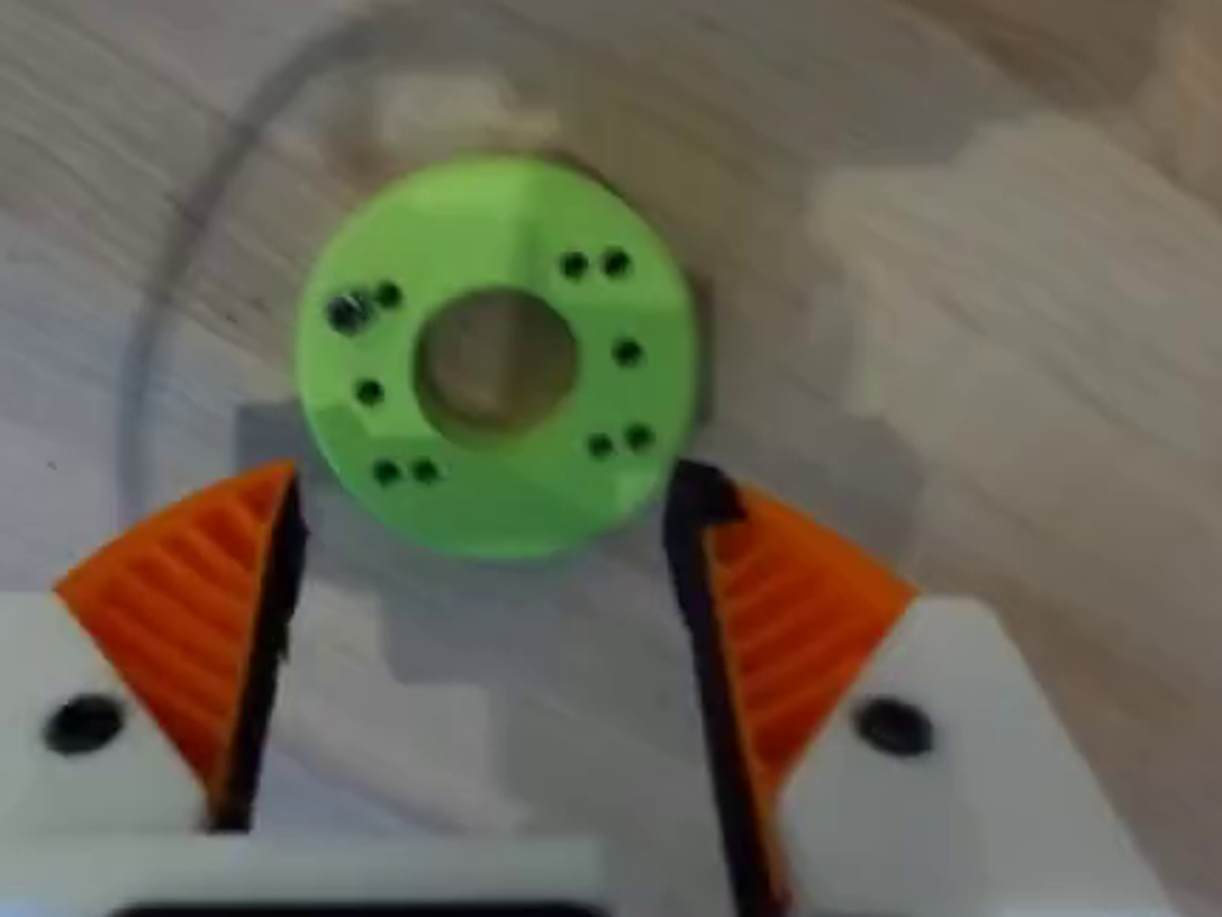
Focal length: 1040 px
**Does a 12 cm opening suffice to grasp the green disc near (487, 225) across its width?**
yes

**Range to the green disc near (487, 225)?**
Estimated at 8.4 in.

